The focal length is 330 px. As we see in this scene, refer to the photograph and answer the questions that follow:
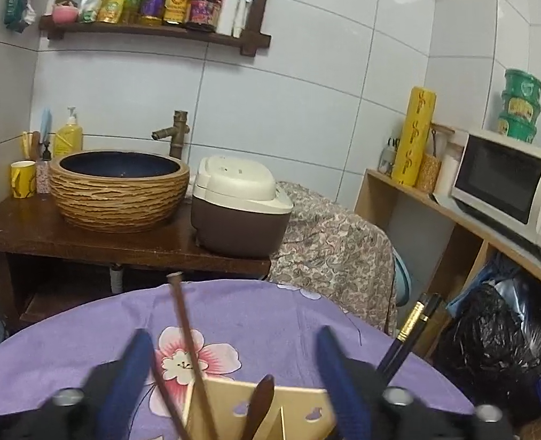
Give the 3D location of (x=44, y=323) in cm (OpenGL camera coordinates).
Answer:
(-32.4, -14.5, -37.4)

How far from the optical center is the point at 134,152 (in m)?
0.936

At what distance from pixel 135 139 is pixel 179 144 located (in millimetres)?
171

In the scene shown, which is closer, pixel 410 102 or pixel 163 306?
pixel 163 306

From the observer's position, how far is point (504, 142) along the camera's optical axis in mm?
751

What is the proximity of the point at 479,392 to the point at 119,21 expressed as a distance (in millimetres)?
1394

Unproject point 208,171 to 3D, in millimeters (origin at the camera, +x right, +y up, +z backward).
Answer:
(-132, 106, -691)

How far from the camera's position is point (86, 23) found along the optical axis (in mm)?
744

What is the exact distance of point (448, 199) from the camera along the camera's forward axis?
95.9cm

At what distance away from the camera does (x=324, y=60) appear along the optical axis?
108.0 centimetres

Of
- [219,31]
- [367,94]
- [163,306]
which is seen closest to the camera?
[163,306]

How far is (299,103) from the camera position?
43.99 inches

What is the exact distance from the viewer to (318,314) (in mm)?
552

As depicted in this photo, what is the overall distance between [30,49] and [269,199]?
91.0 cm

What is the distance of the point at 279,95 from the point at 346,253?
1.989ft

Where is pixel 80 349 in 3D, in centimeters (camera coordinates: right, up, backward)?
(-24.7, -16.8, -35.2)

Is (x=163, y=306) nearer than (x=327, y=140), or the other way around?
(x=163, y=306)

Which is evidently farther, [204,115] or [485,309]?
[204,115]

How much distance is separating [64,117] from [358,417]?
116.3 centimetres

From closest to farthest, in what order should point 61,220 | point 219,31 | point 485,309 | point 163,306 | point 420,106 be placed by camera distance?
1. point 163,306
2. point 485,309
3. point 61,220
4. point 219,31
5. point 420,106

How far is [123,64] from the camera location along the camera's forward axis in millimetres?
908

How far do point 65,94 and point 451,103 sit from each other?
137.3 cm

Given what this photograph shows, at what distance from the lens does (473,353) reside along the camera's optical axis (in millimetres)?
618
